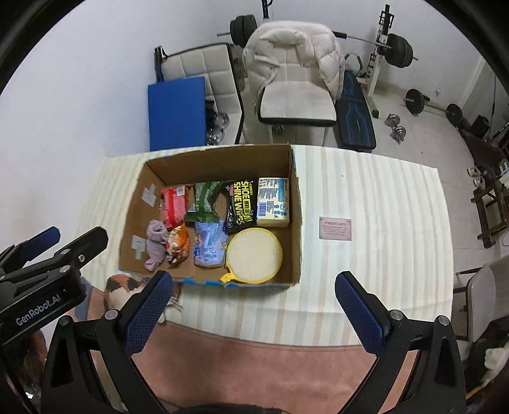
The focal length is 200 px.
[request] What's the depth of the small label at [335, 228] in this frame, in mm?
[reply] 374 mm.
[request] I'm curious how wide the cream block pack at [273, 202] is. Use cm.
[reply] 5.7 cm.
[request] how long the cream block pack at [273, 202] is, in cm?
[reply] 9.4 cm.
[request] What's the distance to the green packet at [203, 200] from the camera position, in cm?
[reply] 36.6 cm.
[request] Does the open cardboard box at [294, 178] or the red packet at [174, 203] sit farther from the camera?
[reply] The red packet.
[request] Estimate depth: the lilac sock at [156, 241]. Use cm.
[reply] 34.8 cm.
